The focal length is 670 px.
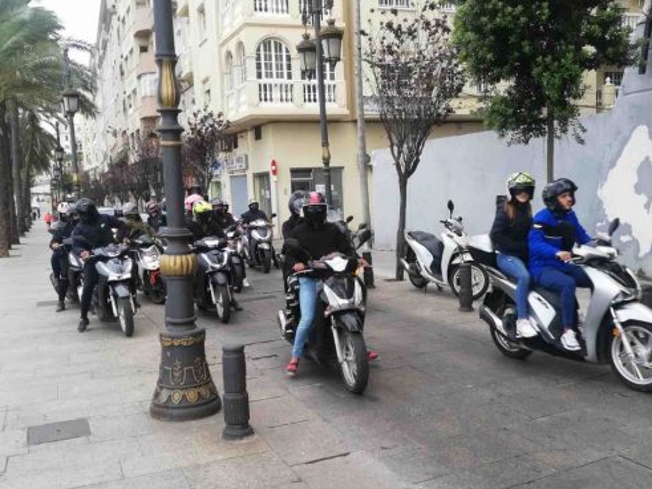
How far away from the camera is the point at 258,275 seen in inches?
554

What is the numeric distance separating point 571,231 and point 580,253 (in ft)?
1.46

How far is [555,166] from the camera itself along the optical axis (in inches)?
475

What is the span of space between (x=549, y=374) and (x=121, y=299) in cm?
530

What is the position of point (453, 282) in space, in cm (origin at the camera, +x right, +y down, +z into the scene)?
(197, 58, 1030)

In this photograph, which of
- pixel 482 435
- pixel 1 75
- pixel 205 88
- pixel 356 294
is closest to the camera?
pixel 482 435

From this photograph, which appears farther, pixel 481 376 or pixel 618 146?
pixel 618 146

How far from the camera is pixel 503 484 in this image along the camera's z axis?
3.89 metres

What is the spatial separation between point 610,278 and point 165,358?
361 cm

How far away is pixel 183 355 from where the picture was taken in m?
5.22

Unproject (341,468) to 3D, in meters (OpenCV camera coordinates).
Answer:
(0.10, 1.42, 4.26)

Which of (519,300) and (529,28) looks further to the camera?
(529,28)

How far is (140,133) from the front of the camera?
4329cm

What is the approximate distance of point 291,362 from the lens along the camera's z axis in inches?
252

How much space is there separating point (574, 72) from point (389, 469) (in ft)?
21.9

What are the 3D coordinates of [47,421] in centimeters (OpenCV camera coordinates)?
(-222, 141, 544)

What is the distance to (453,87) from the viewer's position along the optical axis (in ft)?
38.9

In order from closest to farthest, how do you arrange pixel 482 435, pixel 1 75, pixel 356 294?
pixel 482 435 → pixel 356 294 → pixel 1 75

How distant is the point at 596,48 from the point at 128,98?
168 feet

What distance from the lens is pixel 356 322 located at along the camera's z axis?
5.58 meters

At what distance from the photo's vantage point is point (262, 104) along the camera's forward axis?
24.8 m

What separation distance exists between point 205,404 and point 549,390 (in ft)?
9.30
